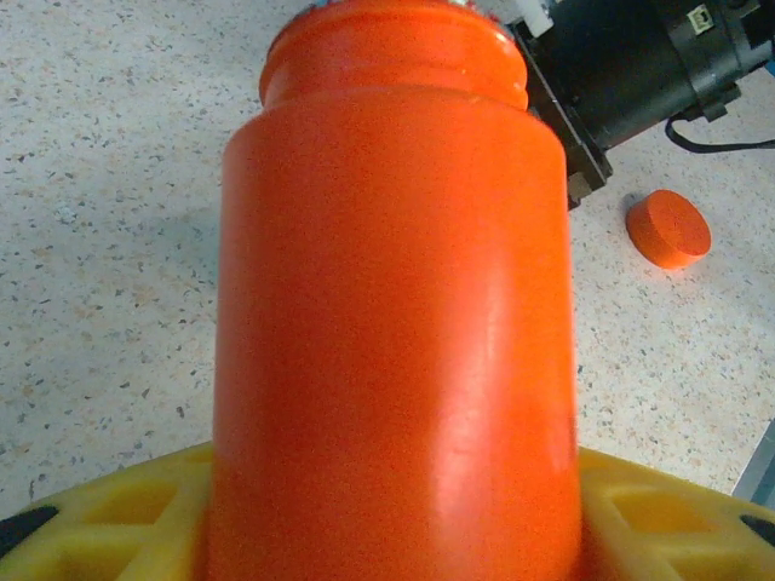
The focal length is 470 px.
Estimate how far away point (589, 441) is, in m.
0.224
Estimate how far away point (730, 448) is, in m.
0.251
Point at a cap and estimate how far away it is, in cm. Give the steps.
Position in the image: (669, 228)
Edge pixels: (646, 196), (691, 264)
Span in pixels = √((691 − 646)² + (264 − 196)²) = 82 px
Real span ≈ 5.0 cm
Distance from the camera = focal length × real span ÷ span in pixels = 470 × 5.0 ÷ 82 = 28.7 cm
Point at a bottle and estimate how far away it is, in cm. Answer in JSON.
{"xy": [388, 314], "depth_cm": 5.1}
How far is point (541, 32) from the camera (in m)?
0.163
